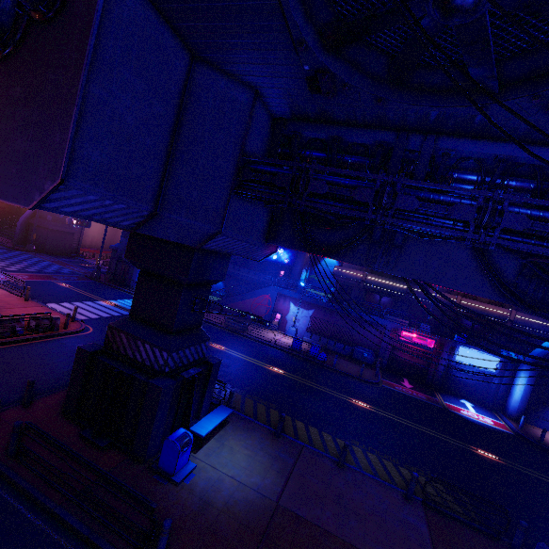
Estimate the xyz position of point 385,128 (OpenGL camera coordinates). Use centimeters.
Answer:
(357, 469, -984)

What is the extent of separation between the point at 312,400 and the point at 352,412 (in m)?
2.57

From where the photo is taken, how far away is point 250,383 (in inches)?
736

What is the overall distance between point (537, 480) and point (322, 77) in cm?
2273

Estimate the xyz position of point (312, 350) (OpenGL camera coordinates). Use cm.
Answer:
(341, -698, -2740)

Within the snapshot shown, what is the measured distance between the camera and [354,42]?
525cm

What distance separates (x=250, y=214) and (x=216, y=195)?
6.92 feet

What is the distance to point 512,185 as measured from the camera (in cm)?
961

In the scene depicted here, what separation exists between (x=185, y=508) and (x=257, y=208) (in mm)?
10183

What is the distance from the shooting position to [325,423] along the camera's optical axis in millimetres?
16344

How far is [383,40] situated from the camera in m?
5.60

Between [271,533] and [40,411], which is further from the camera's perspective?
[40,411]

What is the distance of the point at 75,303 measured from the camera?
24.8 meters

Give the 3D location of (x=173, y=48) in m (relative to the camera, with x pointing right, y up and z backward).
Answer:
(-2.66, 5.94, -7.98)

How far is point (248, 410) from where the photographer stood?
15.5 m

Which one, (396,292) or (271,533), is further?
(396,292)

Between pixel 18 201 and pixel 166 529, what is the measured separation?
322 inches

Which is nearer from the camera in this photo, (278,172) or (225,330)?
(278,172)

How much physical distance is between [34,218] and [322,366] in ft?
152

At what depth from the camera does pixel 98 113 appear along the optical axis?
259 inches

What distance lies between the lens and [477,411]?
25.6 meters

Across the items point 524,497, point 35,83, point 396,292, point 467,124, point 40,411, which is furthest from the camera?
point 396,292

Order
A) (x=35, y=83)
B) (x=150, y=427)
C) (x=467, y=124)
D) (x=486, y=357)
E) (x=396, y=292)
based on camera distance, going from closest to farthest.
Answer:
(x=35, y=83) → (x=467, y=124) → (x=150, y=427) → (x=486, y=357) → (x=396, y=292)
